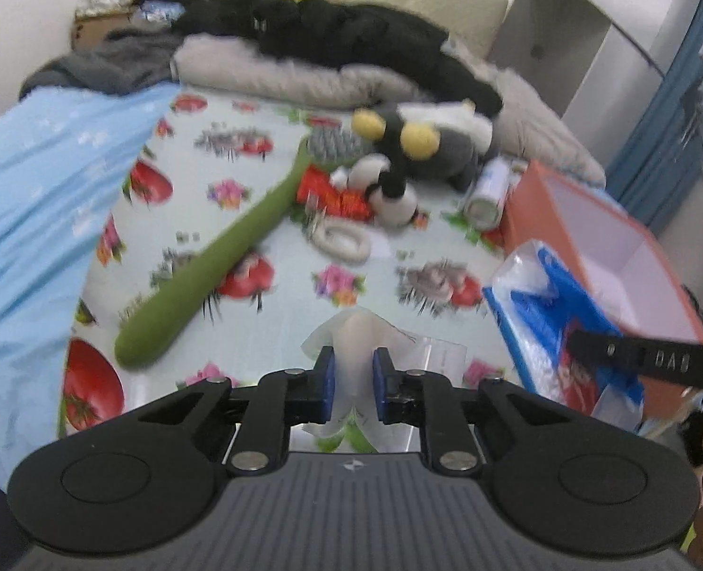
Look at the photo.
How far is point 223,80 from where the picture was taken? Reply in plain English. The range from the camera to point 223,80 is 57.9 cm.
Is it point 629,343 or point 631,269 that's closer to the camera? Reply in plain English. Of point 629,343 and point 631,269, the shallower in depth is point 629,343.
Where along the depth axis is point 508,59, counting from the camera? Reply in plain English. The image puts point 508,59 at a depth of 175.8 cm.
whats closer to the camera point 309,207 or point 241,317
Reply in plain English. Between point 241,317 and point 309,207, the nearer to the camera turns out to be point 241,317.
